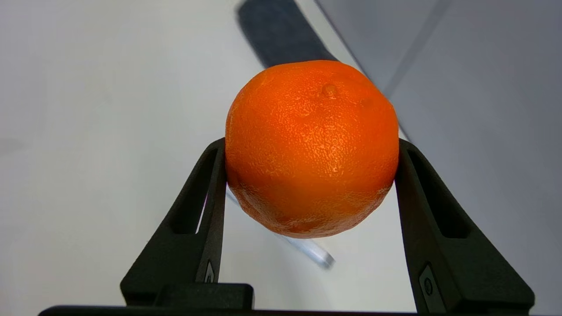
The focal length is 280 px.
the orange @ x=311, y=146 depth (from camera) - 9.3 cm.
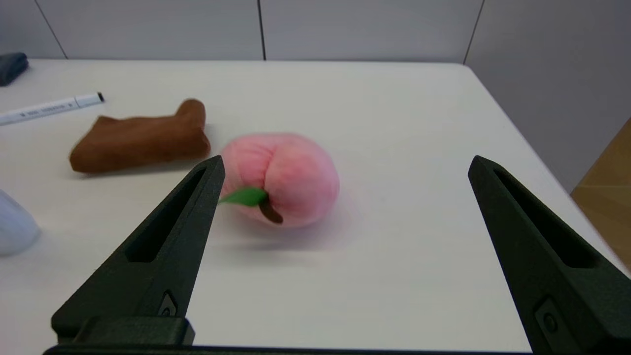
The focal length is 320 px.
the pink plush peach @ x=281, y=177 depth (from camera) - 25.7 cm.
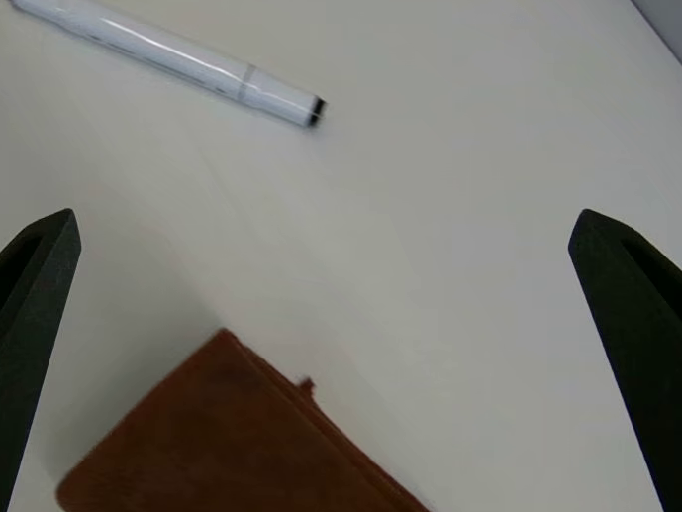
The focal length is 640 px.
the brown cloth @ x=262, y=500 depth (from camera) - 25.0 cm.
